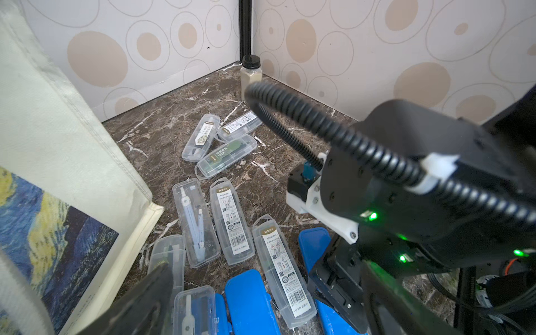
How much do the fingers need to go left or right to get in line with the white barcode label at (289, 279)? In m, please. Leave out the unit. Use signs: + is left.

-0.031

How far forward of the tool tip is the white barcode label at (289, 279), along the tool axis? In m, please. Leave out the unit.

0.097

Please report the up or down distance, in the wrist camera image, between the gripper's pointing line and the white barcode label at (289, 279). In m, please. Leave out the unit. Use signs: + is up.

-0.150

